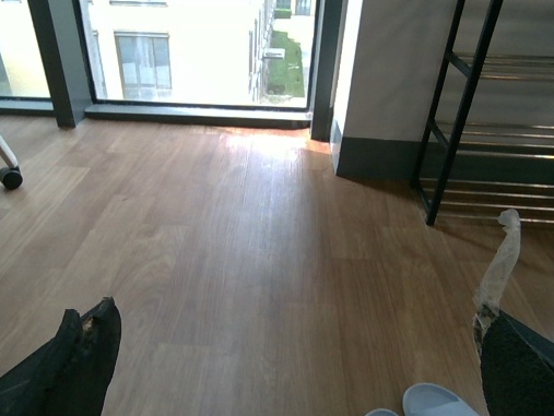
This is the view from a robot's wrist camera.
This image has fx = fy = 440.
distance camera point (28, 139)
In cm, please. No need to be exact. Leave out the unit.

147

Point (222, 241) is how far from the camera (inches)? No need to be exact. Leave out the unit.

37

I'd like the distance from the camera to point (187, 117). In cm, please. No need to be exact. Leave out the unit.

157

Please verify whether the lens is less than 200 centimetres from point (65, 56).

yes

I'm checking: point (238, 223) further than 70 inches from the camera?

no

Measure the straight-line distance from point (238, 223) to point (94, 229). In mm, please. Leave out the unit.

334

